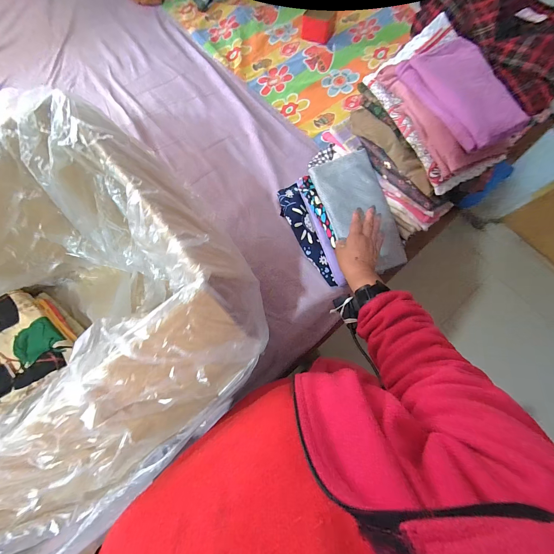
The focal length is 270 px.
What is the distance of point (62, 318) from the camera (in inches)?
25.18

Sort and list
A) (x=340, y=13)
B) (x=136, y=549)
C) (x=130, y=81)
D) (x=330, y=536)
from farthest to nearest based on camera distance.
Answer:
(x=340, y=13), (x=130, y=81), (x=136, y=549), (x=330, y=536)

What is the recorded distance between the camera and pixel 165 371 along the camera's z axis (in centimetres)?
33.0

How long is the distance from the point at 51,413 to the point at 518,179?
202.7 centimetres

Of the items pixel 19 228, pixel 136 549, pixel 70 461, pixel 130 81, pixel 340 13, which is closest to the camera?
pixel 136 549

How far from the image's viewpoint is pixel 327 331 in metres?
0.669

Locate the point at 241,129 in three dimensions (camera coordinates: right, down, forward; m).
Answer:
(-0.108, -0.455, 0.816)

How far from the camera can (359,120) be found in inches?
25.51

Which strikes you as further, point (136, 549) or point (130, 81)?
point (130, 81)

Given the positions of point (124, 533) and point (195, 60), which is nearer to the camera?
point (124, 533)

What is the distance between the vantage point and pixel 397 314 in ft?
1.346

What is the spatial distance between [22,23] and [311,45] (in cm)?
108.8

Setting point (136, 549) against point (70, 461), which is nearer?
point (136, 549)

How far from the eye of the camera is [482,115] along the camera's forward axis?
1.550 ft

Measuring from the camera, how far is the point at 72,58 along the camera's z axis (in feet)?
3.038

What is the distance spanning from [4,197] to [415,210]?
81.1cm

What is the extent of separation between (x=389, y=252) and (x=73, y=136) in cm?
64.0

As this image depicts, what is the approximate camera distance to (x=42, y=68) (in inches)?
35.69

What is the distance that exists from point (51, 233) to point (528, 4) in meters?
1.134

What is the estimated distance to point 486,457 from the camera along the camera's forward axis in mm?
193

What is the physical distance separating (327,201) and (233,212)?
26.6 centimetres

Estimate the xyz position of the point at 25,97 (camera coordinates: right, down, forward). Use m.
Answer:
(-0.383, -0.274, 0.406)

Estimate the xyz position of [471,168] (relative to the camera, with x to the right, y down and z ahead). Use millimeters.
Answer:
(410, -229, 562)
